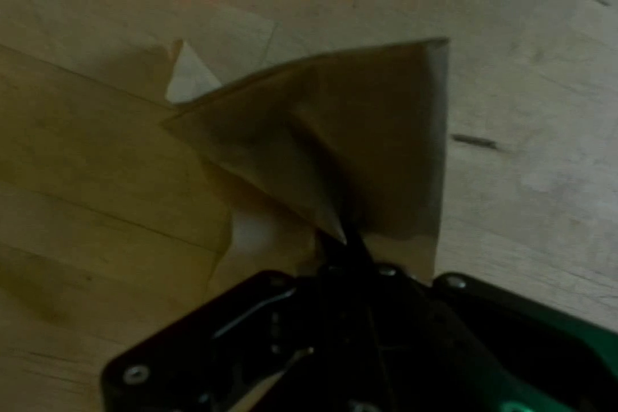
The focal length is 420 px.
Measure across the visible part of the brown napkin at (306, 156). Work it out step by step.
True size ≈ 7.7 cm
Edge pixels: (304, 59), (310, 254)
Apparent size = √((310 - 304)² + (254 - 59)²) = 195 px
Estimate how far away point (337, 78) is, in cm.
14.1
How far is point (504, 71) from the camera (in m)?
0.180
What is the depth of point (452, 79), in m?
0.176
